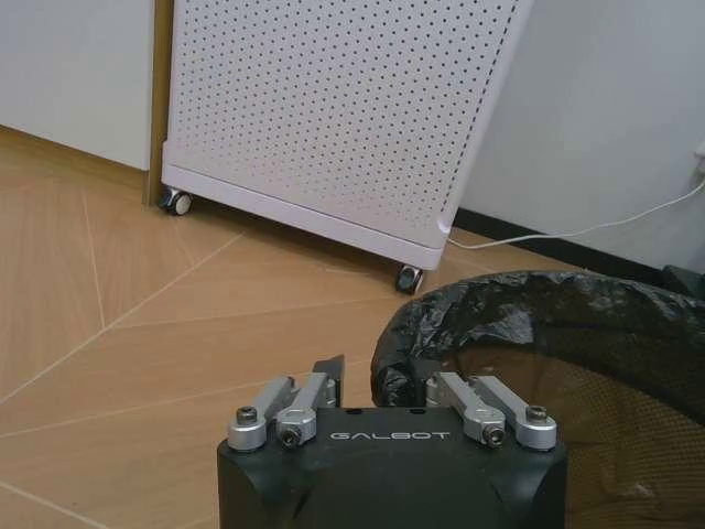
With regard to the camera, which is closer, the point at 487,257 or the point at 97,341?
the point at 97,341

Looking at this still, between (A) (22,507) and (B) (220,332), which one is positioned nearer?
(A) (22,507)

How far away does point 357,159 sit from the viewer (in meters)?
0.736

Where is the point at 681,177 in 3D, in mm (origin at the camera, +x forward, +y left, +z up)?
(1049, -802, 224)

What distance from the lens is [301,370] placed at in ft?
1.846

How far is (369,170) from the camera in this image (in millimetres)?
739

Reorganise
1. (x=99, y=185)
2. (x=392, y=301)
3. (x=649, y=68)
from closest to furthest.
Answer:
(x=392, y=301) → (x=99, y=185) → (x=649, y=68)

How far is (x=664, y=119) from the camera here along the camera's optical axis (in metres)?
1.011

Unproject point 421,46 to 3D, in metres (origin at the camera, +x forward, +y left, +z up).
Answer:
(0.646, -0.103, 0.333)

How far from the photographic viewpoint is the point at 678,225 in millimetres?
1092

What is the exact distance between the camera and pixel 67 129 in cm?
83.4

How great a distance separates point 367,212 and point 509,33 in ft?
1.131

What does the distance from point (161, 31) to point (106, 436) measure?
0.653 m

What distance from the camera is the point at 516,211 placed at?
3.861 feet

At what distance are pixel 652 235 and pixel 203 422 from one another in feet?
3.845

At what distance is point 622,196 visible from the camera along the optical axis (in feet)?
3.602

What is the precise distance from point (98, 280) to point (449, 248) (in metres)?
0.763
